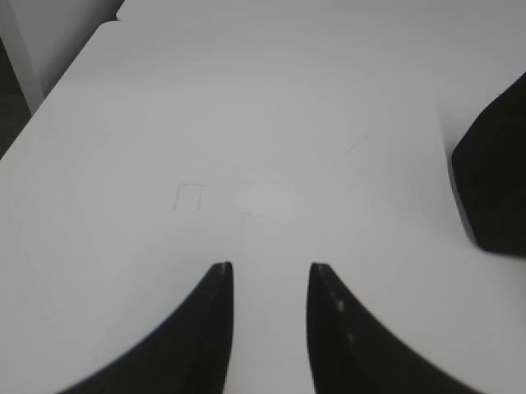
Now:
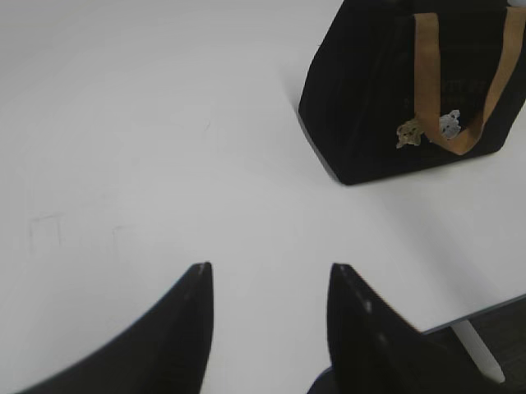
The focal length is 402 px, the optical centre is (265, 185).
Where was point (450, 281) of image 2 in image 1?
out of view
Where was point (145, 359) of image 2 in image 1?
on the gripper
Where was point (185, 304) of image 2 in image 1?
on the gripper
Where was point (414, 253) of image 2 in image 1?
out of view
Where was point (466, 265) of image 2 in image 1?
out of view
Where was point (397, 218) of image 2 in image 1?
out of view
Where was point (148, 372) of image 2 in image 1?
on the gripper
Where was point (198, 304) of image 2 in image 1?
on the gripper
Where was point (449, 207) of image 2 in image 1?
out of view
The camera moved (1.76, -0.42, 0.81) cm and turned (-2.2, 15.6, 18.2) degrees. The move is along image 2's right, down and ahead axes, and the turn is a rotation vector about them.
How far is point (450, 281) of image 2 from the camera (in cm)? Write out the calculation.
Match in image 1: out of view, so can't triangulate
Estimated depth ≈ 35.6 cm
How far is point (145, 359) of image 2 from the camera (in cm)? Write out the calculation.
Match in image 1: it moves with the camera, so can't triangulate
Estimated depth ≈ 7.0 cm
